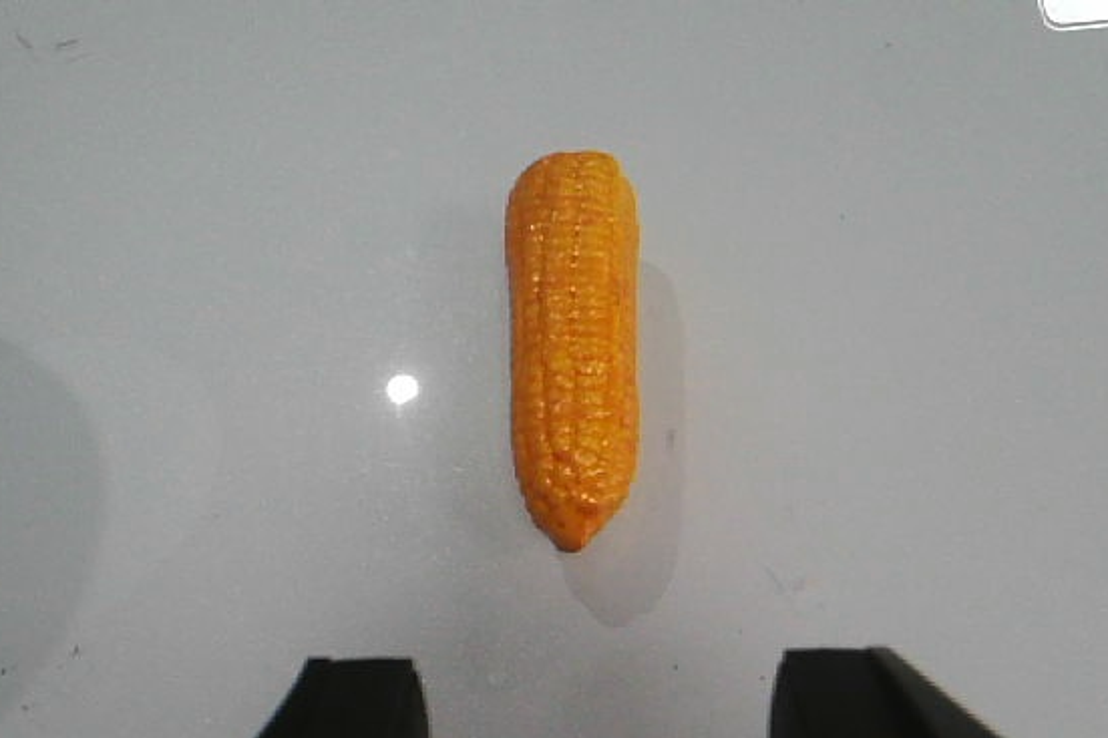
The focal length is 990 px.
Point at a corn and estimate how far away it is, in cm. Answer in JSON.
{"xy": [570, 212], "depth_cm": 31.1}
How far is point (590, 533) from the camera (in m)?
0.296
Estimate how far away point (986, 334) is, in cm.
32.9
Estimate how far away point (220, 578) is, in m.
0.320
